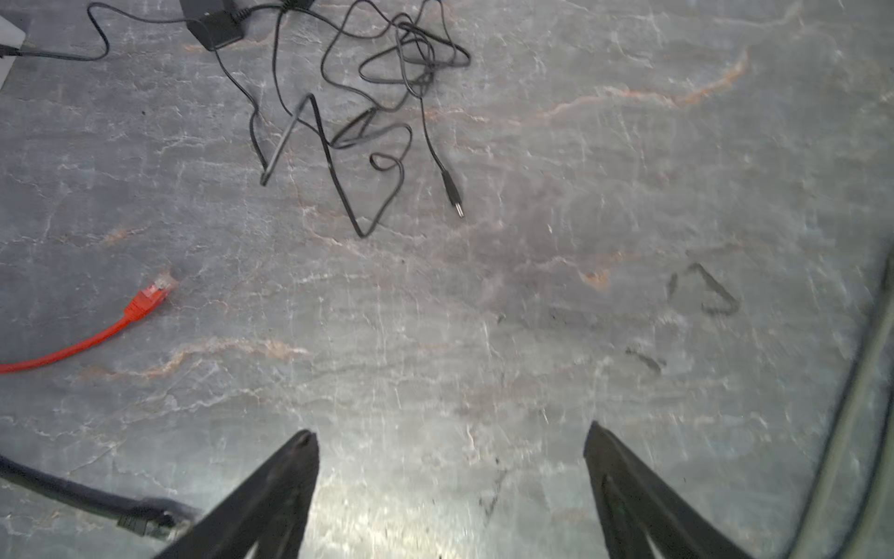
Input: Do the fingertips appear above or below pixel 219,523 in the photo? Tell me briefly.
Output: In the photo, the fingertips are above pixel 219,523.
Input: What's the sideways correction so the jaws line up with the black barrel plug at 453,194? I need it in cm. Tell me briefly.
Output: Probably 0.4 centimeters to the right.
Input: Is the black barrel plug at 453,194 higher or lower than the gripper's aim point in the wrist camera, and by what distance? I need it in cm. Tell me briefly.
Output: 2.7 centimeters up.
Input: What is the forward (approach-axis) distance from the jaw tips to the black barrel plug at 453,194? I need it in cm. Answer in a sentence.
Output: That'd be 17.8 centimeters.
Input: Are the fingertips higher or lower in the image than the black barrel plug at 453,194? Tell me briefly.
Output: In the image, the fingertips appear lower than the black barrel plug at 453,194.
